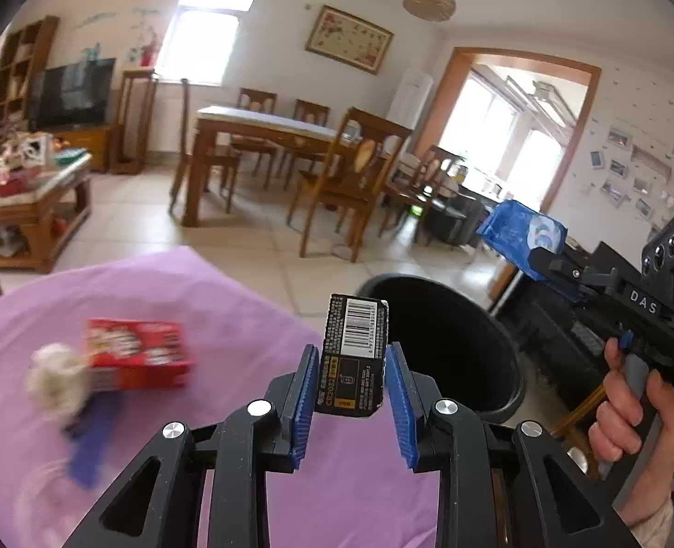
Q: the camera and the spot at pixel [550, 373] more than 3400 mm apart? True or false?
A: false
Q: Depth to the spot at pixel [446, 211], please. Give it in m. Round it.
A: Estimated at 2.77 m.
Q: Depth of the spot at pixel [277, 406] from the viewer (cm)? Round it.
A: I'd estimate 8 cm.
